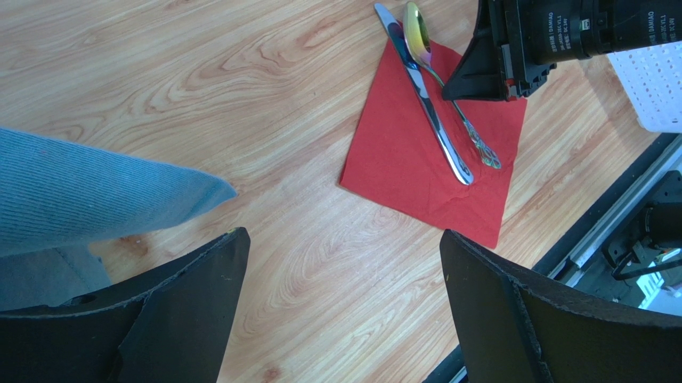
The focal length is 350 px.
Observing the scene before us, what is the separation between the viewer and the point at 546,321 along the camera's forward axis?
7.1 cm

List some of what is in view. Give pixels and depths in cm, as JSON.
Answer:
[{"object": "shiny spoon", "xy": [417, 32], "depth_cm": 37.3}, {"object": "red paper napkin", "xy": [400, 164], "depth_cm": 37.1}, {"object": "silver knife", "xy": [430, 111], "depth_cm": 38.6}]

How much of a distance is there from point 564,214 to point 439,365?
0.254m

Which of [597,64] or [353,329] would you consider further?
[597,64]

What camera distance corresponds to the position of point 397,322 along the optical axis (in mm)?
359

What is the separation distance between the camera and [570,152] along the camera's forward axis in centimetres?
46.0

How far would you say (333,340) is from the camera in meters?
0.336

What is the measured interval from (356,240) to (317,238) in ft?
0.132

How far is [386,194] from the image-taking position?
36.4 cm

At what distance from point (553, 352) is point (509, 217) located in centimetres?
38.4

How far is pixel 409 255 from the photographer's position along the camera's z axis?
14.55 inches

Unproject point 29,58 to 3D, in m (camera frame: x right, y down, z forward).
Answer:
(-0.252, -0.109, 0.273)

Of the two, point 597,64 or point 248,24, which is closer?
point 248,24

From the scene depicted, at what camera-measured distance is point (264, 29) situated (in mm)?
336

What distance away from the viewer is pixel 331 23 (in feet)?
1.181

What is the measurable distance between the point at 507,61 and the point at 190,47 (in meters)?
0.280

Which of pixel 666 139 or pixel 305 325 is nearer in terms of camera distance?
pixel 305 325

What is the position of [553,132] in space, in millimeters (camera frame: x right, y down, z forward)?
(273, -83, 452)
